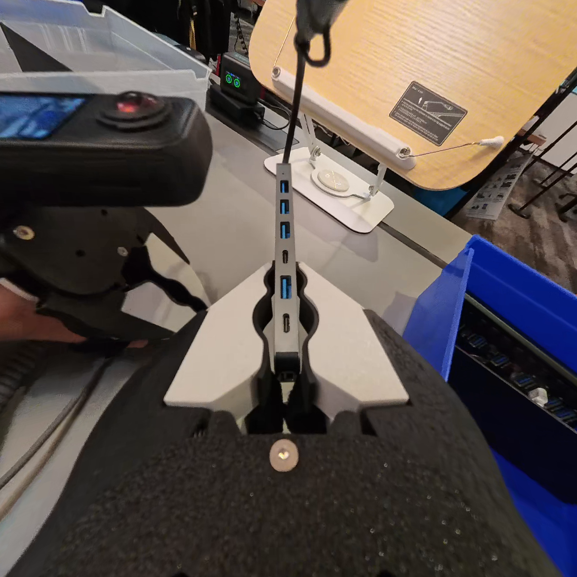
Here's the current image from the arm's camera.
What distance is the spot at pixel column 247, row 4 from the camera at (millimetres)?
3025 millimetres
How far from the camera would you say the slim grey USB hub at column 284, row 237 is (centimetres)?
13 centimetres
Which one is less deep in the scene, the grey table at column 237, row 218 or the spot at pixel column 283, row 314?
the spot at pixel column 283, row 314
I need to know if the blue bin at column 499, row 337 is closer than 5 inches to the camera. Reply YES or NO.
NO
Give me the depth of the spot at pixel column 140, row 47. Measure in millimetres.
369 millimetres
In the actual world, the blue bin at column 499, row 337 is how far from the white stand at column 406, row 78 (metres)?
0.31 metres
